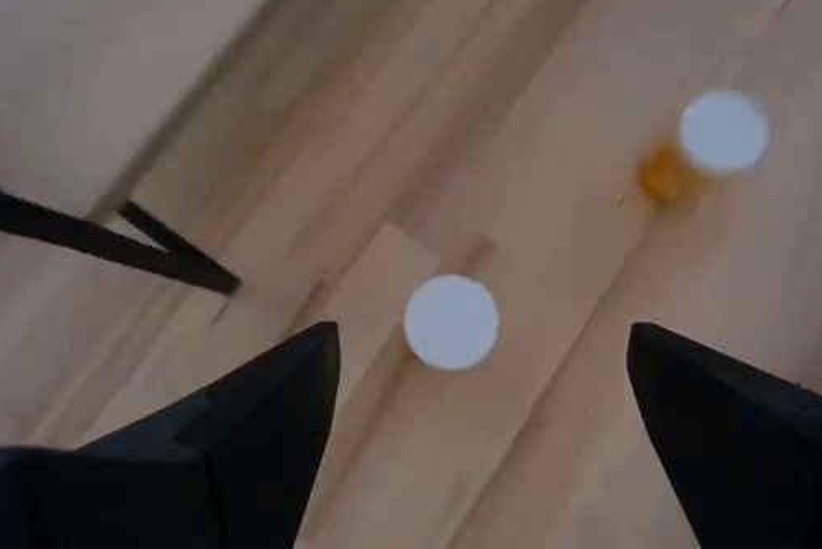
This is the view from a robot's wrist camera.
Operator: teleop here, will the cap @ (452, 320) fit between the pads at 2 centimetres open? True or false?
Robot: false
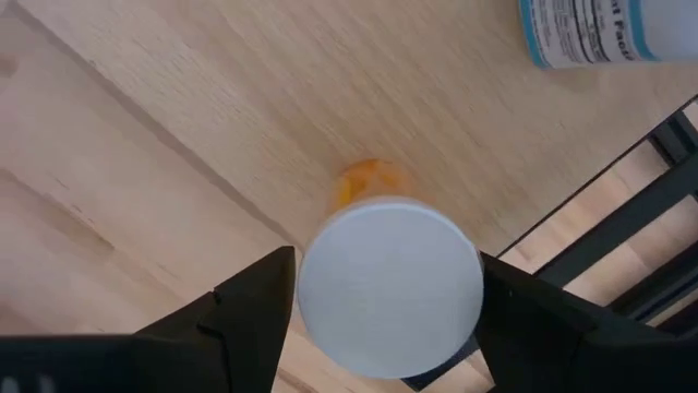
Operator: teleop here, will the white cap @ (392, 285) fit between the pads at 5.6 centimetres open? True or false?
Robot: true
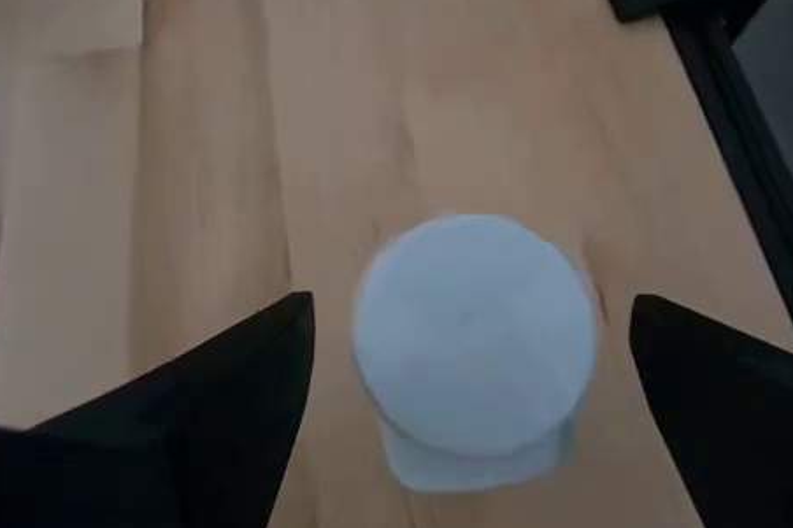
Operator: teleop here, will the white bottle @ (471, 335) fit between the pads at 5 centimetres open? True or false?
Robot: true
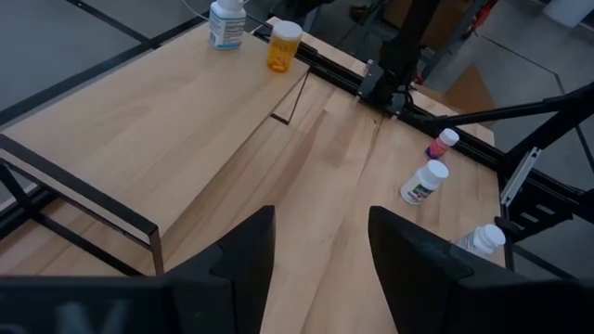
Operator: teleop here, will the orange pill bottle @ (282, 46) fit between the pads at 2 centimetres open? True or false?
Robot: false
